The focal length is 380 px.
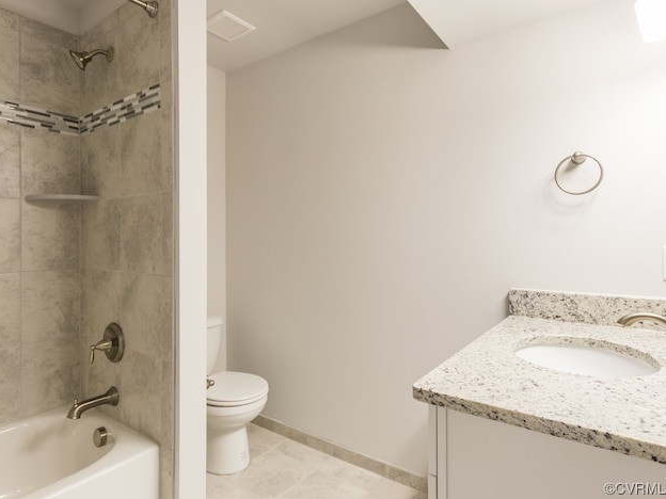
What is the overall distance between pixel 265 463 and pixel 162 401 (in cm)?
108

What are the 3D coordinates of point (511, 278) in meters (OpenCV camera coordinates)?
(0.77, 0.13, 1.63)

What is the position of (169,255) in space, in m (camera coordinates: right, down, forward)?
(-0.55, 0.02, 1.28)

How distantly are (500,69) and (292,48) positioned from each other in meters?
1.26

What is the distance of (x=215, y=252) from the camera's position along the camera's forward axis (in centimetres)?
264

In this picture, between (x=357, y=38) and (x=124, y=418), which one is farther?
(x=357, y=38)

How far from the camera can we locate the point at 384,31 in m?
1.95

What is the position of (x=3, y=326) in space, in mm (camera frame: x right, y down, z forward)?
(-1342, 315, 1565)

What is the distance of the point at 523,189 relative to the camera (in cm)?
160

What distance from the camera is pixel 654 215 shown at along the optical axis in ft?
4.44

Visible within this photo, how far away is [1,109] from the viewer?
1.53 metres

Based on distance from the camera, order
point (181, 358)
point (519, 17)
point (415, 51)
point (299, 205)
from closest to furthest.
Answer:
point (181, 358)
point (519, 17)
point (415, 51)
point (299, 205)

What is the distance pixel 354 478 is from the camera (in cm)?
199

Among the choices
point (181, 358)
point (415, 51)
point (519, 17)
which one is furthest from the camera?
point (415, 51)

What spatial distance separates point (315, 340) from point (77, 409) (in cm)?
120

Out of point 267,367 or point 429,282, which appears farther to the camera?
point 267,367

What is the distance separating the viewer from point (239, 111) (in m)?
2.61

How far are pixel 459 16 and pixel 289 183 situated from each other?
1.25 m

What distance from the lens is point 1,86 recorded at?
153cm

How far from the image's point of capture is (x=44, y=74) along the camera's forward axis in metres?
1.65

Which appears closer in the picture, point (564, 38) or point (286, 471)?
point (564, 38)

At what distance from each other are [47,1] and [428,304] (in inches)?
84.5

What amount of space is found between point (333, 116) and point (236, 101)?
0.87m
